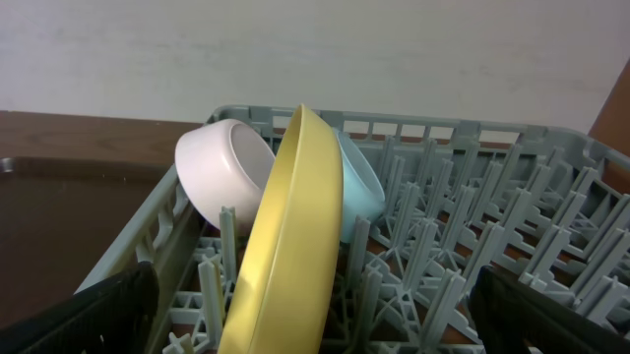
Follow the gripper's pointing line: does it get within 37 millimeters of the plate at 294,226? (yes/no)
yes
